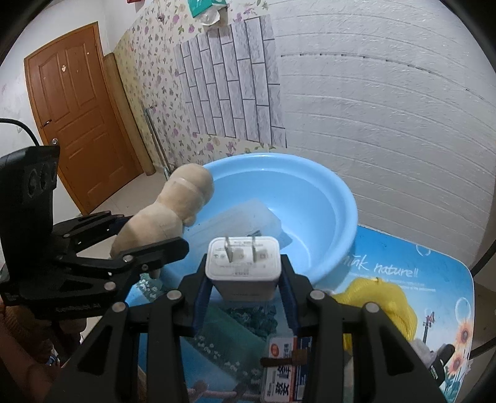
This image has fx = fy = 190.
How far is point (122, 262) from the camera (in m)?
0.10
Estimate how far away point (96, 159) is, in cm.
146.3
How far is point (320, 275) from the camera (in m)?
0.13
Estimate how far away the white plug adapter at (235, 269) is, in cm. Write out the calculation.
Real size: about 3.9 cm
Edge pixels: (205, 269), (281, 269)
Size in the image = 281 - 205 = 76 px
Depth = focal length * real size / size in the image = 190 * 3.9 / 76 = 9.8 cm
